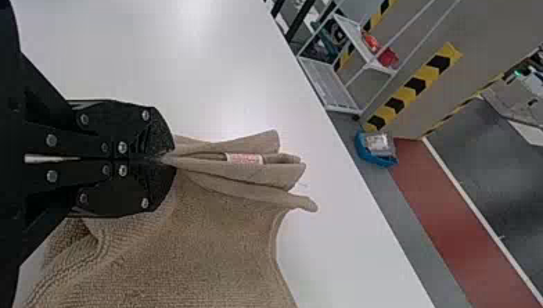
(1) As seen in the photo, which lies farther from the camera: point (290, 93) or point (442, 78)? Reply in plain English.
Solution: Point (442, 78), by depth.
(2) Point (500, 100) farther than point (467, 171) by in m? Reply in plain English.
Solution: Close to 2.88 metres.
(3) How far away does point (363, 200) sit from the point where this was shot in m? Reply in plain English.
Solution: 0.43 metres or so.
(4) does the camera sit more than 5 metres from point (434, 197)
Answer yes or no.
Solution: no
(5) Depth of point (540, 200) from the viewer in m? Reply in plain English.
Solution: That's 3.53 metres.
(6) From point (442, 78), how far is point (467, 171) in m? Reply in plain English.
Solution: 1.40 metres or so.
